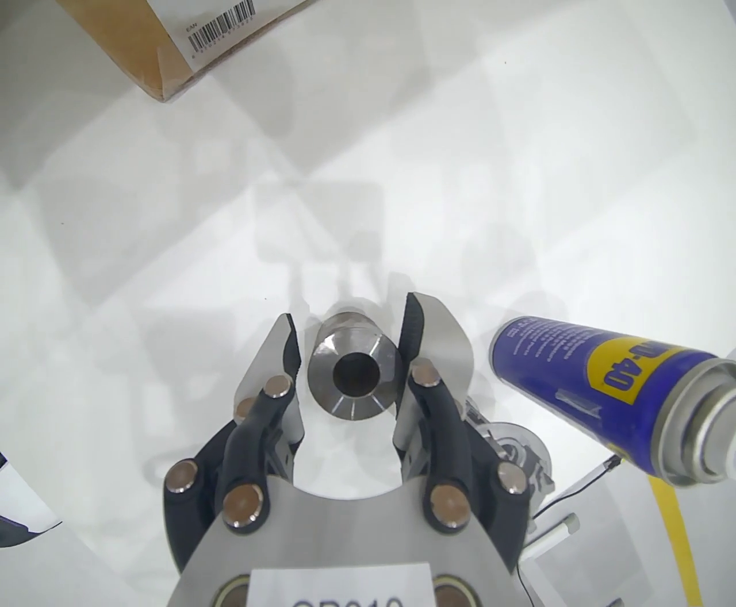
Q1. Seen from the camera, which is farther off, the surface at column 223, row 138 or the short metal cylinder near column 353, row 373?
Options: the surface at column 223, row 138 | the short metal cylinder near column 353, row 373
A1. the surface at column 223, row 138

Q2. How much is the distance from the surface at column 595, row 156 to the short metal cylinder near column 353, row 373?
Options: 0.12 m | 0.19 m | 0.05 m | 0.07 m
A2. 0.19 m

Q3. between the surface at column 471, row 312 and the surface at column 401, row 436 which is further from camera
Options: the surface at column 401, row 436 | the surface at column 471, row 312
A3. the surface at column 471, row 312

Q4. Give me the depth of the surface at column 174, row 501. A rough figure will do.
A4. 0.06 m

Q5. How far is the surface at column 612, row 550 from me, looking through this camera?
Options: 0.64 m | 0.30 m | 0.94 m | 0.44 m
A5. 0.94 m

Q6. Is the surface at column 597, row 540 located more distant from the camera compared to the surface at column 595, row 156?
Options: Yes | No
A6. Yes

